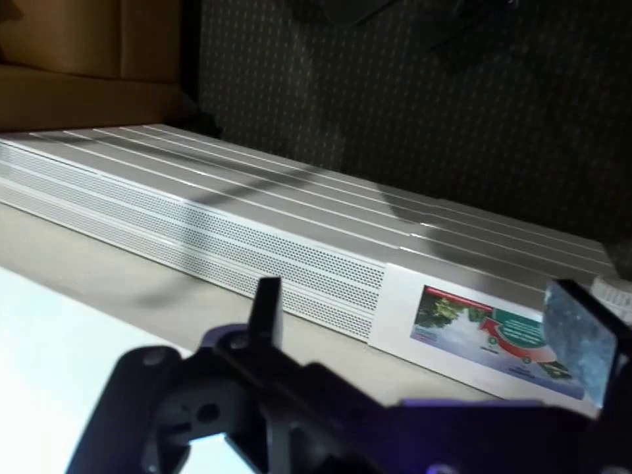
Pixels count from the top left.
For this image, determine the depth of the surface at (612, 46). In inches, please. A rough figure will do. 38 in
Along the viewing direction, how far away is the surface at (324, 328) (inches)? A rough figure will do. 28 in
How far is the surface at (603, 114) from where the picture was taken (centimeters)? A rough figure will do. 99 cm
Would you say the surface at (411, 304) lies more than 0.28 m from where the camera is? yes
